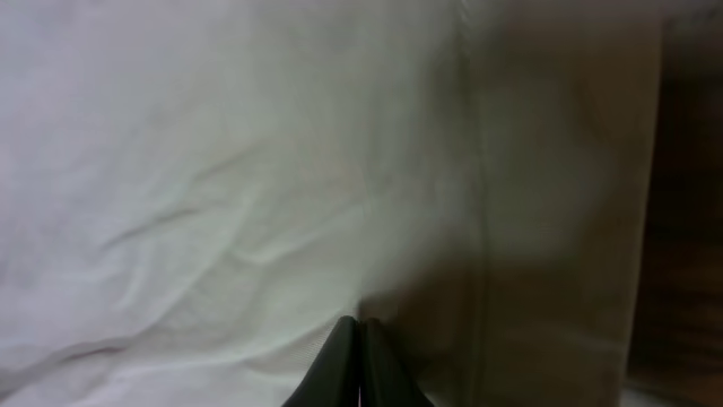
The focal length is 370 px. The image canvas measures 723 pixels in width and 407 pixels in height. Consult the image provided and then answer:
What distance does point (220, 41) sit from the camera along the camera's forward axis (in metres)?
0.110

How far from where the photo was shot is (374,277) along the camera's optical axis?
0.332 ft

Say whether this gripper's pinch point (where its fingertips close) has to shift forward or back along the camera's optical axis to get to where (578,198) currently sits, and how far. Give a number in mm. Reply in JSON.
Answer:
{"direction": "back", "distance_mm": 22}

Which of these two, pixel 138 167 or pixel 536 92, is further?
pixel 138 167

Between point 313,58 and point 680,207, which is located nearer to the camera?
point 680,207

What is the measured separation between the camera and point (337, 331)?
0.268ft

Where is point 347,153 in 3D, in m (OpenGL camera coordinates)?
(-0.003, 0.013, -0.097)

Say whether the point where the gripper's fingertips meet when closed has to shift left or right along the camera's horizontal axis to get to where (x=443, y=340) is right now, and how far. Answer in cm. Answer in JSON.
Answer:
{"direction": "right", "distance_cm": 2.2}

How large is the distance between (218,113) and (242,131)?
11mm

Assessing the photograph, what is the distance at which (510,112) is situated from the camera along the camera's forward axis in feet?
0.249

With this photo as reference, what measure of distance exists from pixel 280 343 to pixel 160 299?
66 mm

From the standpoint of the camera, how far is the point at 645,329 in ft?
0.238

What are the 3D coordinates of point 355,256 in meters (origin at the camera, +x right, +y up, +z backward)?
(-0.001, -0.015, -0.103)

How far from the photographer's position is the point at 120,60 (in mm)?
136

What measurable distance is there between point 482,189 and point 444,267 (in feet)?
0.071

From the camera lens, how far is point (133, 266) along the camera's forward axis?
6.40 inches

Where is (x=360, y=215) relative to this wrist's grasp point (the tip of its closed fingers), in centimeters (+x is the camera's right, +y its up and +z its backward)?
(0.1, 3.1, -0.5)

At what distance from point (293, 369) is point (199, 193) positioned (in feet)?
0.228

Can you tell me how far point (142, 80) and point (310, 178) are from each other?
0.079 metres

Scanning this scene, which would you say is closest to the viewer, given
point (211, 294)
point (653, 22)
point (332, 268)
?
point (653, 22)

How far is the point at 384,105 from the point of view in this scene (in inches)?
3.50

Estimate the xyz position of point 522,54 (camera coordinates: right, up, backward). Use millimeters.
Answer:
(33, 29, -72)

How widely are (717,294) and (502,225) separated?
3.8 centimetres

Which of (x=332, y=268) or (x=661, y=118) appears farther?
(x=332, y=268)

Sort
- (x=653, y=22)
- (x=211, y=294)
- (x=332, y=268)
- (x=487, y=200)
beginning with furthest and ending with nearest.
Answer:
(x=211, y=294) > (x=332, y=268) > (x=487, y=200) > (x=653, y=22)

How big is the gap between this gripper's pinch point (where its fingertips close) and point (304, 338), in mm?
33

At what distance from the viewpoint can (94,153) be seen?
6.28 inches
